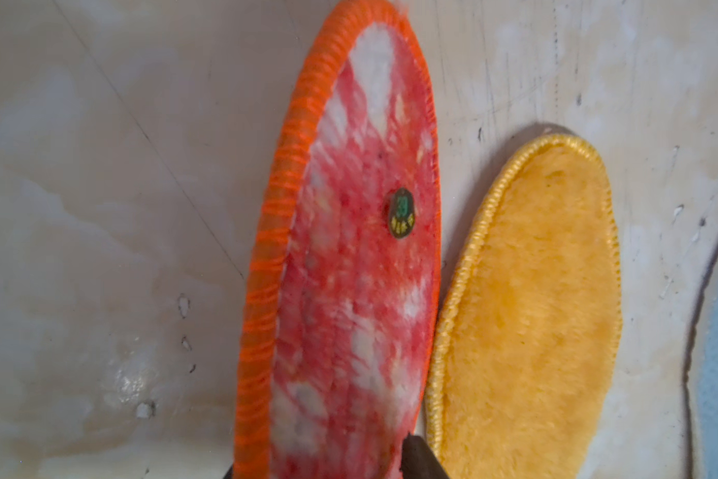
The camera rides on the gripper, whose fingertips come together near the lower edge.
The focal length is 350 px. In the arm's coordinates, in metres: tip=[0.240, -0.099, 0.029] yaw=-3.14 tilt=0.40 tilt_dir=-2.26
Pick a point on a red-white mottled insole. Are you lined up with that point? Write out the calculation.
Red-white mottled insole: at (345, 297)
Spot straight below the gripper: (316, 416)
Offset right in the image: about 0.001 m
Offset up in the image: about 0.045 m
Image right, in the arm's axes = (cos(yaw), sin(yaw)) = (cos(-3.14), sin(-3.14)) = (-1.000, -0.002)
Image up, in the arm's axes = (-sin(yaw), cos(yaw)) = (0.002, -1.000)
Move = offset right * image right + offset up * image up = 0.001 * (-1.000, -0.002) + 0.045 * (0.002, -1.000) = (-0.001, -0.045) m
New position = tip + move = (0.240, -0.099) + (-0.001, -0.045) = (0.239, -0.144) m
Distance to move = sqrt((-0.001)^2 + (-0.045)^2) = 0.045 m
Lined up (within 0.02 m)? 0.045 >= 0.02, so no
